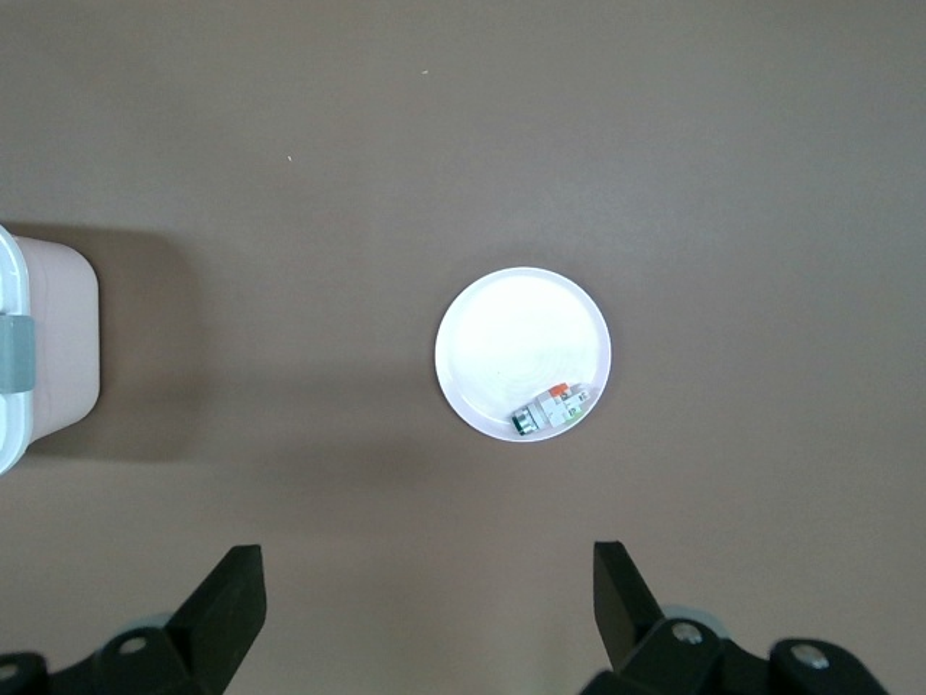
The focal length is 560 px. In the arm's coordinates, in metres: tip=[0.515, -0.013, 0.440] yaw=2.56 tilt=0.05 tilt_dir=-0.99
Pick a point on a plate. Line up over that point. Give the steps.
Plate: pixel (523, 332)
Spot straight below the gripper: (472, 366)
Error right in the image ≈ 0.053 m
Error up in the image ≈ 0.036 m
Image right, in the arm's axes = (cos(yaw), sin(yaw)) = (cos(2.56), sin(2.56)) = (-0.836, 0.549)
Image up, in the arm's axes = (-sin(yaw), cos(yaw)) = (-0.549, -0.836)
Move = error right × image right + error up × image up = 0.053 × (-0.836, 0.549) + 0.036 × (-0.549, -0.836) = (-0.064, -0.001) m
New position = tip + move = (0.515, -0.013) + (-0.064, -0.001) = (0.451, -0.014) m
Length of the move = √((-0.064)² + (-0.001)²) = 0.064 m
Already lined up (within 0.02 m)? 0.064 ≥ 0.02, so no
